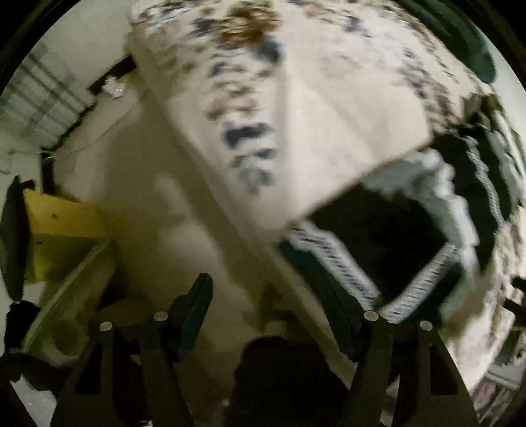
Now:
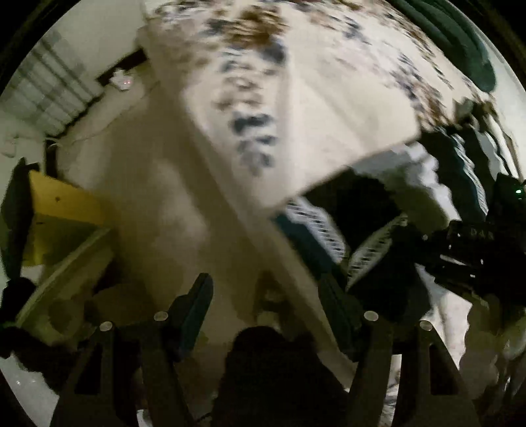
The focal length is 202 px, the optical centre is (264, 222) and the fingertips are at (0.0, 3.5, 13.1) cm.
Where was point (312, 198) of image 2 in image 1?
[318, 220]
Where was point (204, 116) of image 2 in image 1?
[195, 127]
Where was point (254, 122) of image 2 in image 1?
[249, 133]
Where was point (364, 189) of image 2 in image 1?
[375, 205]
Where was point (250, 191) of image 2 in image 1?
[248, 213]
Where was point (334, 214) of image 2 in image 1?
[343, 238]
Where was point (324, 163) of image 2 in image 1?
[330, 177]
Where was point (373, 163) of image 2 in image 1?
[385, 175]
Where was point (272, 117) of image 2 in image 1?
[269, 126]
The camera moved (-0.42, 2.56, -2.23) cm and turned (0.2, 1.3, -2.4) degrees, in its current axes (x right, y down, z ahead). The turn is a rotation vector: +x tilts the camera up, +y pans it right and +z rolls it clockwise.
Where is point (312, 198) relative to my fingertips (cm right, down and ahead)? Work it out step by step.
Match in image 1: (318, 220)
Lens distortion: small
With the camera's turn undone = (318, 220) rotated by (-0.2, -1.3, 2.4) degrees = (313, 223)
Disparity in y = 223 - 198 = 25 px
Pixels from centre = 223 - 222 = 1 px
Depth = (focal length * move down - pixels from centre * move ahead) / disparity = (202 * 2.56 - 1 * (-2.23)) / 25 = (517.12 - (-2.23)) / 25 = 519.35 / 25 = 20.8 cm
Right of the camera = (x - centre x) * depth / focal length = (312 - 264) * 20.8 / 202 = 4.9 cm
Down from the camera = (y - centre y) * depth / focal length = (198 - 222) * 20.8 / 202 = -2.5 cm
From the fingertips = (right, down, depth) - fingertips = (4.9, -2.5, 20.8) - (0.0, 3.5, 13.1) = (4.9, -6.0, 7.7) cm
Would the fingertips close on that exact spot? no
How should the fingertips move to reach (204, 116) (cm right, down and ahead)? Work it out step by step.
Match in image 1: (195, 127)
Lens distortion: large, but it mostly cancels out here
With the camera's turn undone = (195, 127) rotated by (-0.2, -1.3, 2.4) degrees = (194, 124)
Disparity in x = 194 - 204 = -10 px
Pixels from centre = 194 - 264 = -70 px
Depth = (focal length * move right - pixels from centre * move ahead) / disparity = (202 * (-0.42) - (-70) * (-2.23)) / (-10) = (-84.84 - 156.1) / (-10) = -240.94 / (-10) = 24.1 cm
Right of the camera: about -8.2 cm
Down from the camera: about -14.5 cm
From the fingertips = (right, down, depth) - fingertips = (-8.2, -14.5, 24.1) - (0.0, 3.5, 13.1) = (-8.2, -18.0, 11.0) cm
Would the fingertips close on that exact spot? no
